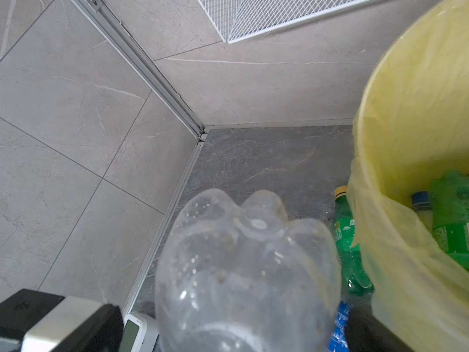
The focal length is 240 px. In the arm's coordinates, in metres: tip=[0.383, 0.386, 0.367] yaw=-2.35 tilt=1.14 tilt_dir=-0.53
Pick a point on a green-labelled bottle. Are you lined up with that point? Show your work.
Green-labelled bottle: pixel (468, 232)
Going straight down, the gripper lands at: (336, 344)
Offset right in the image ~ 0.163 m
Offset up in the image ~ 0.088 m
Image right, in the arm's axes = (cos(yaw), sin(yaw)) = (cos(-2.35), sin(-2.35)) = (-0.703, -0.711)
Image up, in the arm's axes = (-sin(yaw), cos(yaw)) = (0.711, -0.703)
Move = offset right * image right + offset up * image up = 0.163 * (-0.703, -0.711) + 0.088 * (0.711, -0.703) = (-0.052, -0.178) m
Target = tip + move = (0.383, 0.386) + (-0.052, -0.178) = (0.331, 0.208) m
Distance to move = sqrt((-0.052)**2 + (-0.178)**2) = 0.185 m
Lined up (within 0.02 m)? 0.185 >= 0.02, so no
